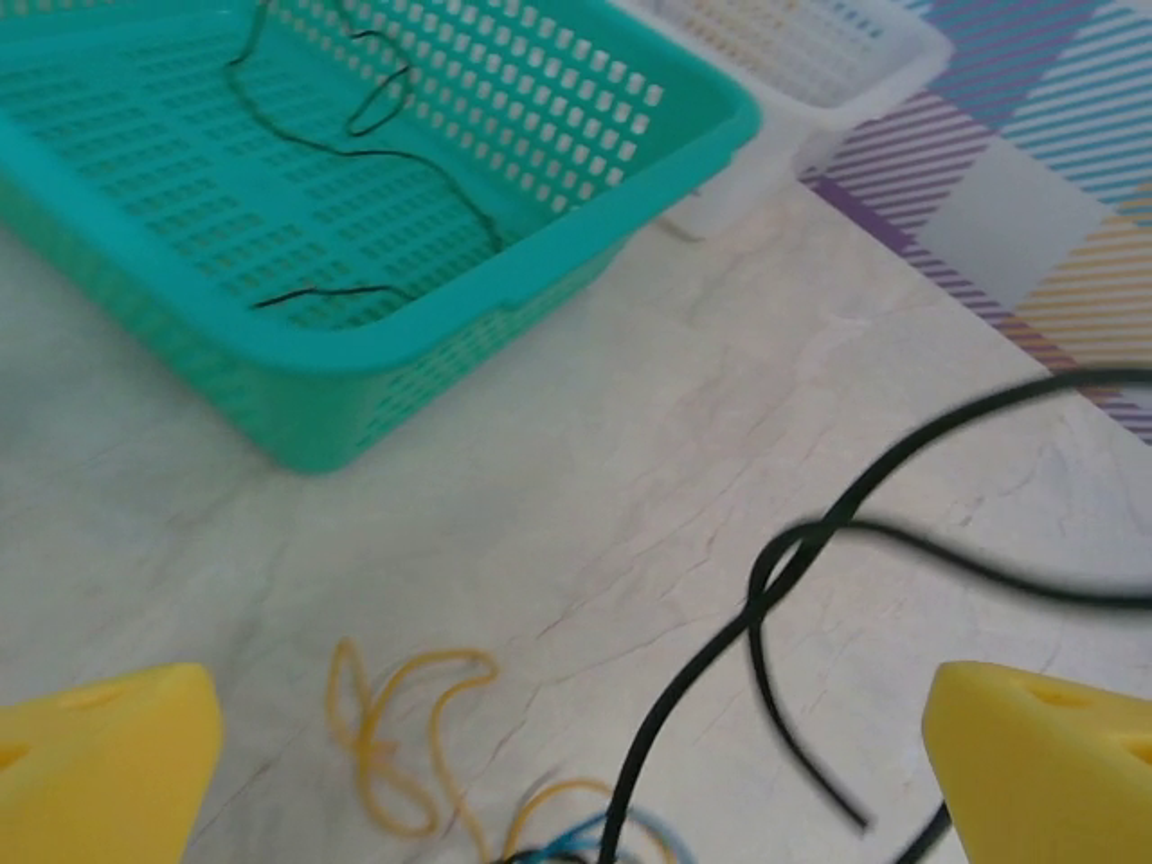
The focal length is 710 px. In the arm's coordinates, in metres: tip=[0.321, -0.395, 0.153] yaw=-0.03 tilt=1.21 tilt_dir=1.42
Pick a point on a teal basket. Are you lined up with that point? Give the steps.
Teal basket: at (540, 270)
Where the gripper would land if it went straight down: below the picture
Error right in the picture ≈ 0.000 m
Error up in the picture ≈ 0.123 m
Picture right, in the arm's axes = (cos(yaw), sin(yaw)) = (cos(-0.03), sin(-0.03)) = (1.000, -0.030)
Picture up, in the arm's axes = (-sin(yaw), cos(yaw)) = (0.030, 1.000)
Move = error right × picture right + error up × picture up = 0.000 × (1.000, -0.030) + 0.123 × (0.030, 1.000) = (0.004, 0.123) m
New position = tip + move = (0.321, -0.395) + (0.004, 0.123) = (0.325, -0.272) m
Distance to move = √(0.004² + 0.123²) = 0.123 m
Lined up (within 0.02 m)? 0.123 ≥ 0.02, so no
